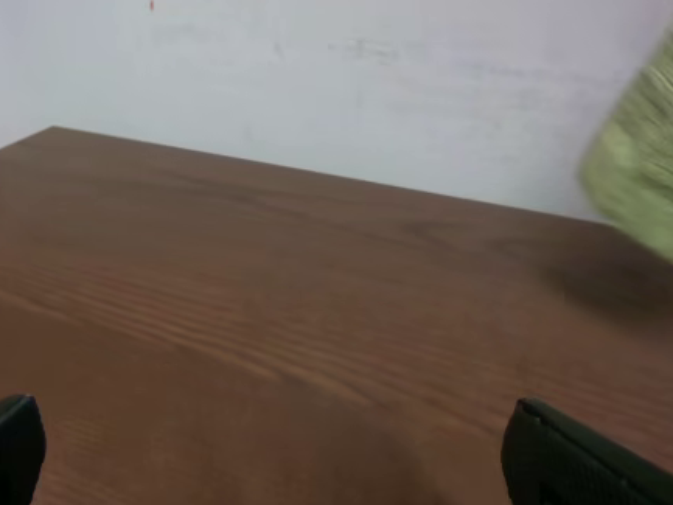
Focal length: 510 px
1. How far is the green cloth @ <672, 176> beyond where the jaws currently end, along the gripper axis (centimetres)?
Roughly 22.1 centimetres.
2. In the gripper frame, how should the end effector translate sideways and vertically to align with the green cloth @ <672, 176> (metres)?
You'd move 0.244 metres to the right and 0.024 metres down.
